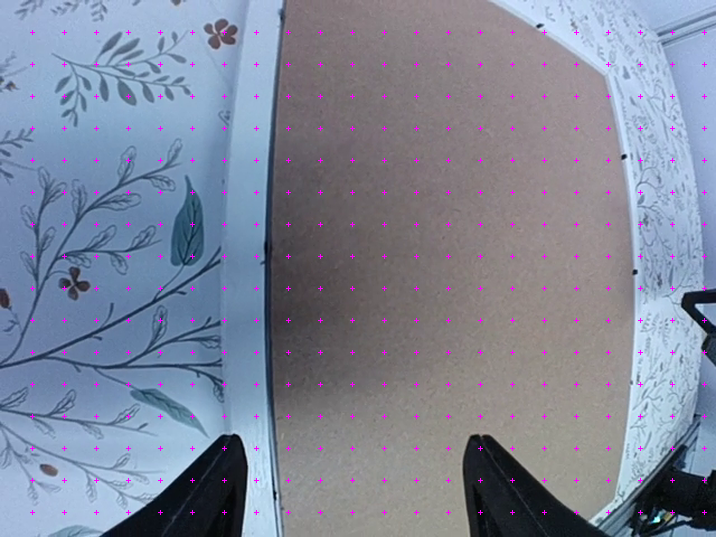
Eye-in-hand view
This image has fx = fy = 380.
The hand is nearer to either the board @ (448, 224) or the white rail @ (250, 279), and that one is the white rail.
